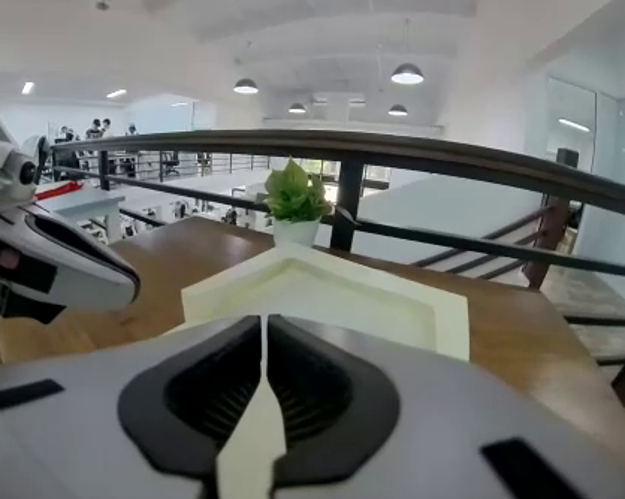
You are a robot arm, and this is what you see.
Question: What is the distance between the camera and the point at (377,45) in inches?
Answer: 131.3 inches.

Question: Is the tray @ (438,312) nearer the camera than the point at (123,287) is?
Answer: No.

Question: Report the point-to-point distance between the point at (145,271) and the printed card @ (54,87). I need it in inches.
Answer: Can't see any printed card.

